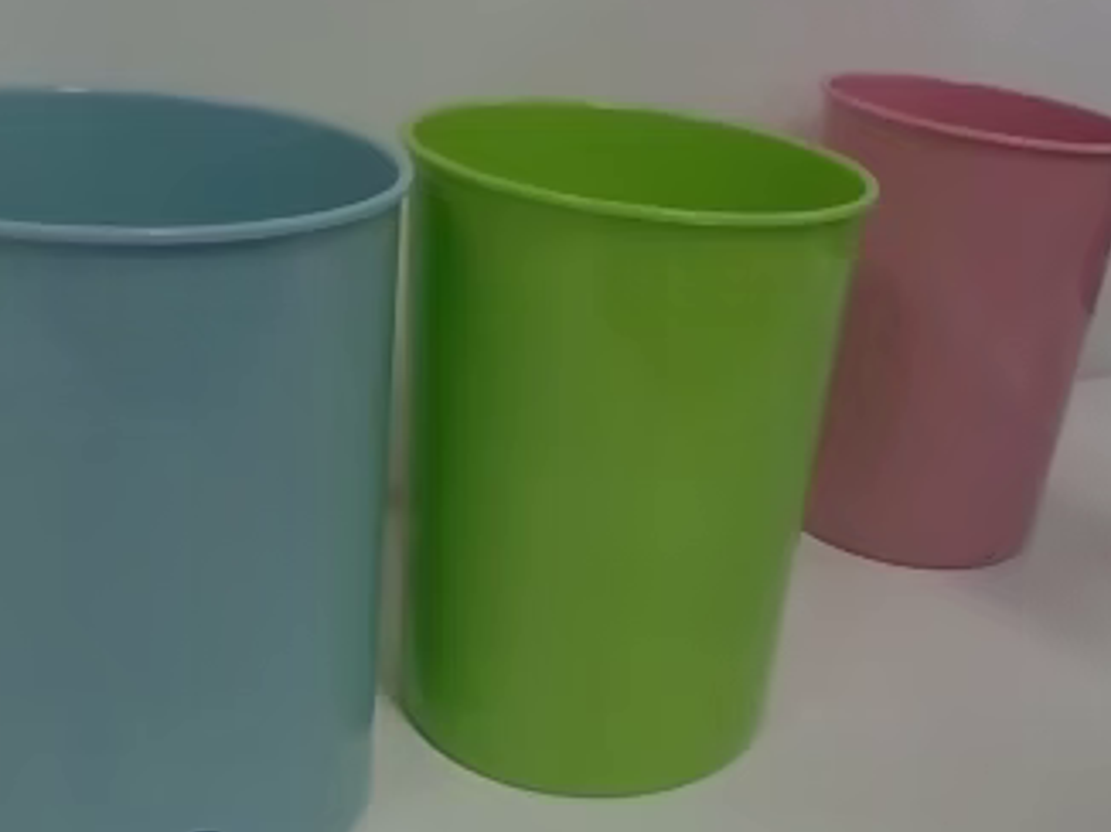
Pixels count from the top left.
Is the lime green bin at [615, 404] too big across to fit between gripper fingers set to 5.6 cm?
Yes
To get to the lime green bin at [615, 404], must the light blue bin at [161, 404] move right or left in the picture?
Right
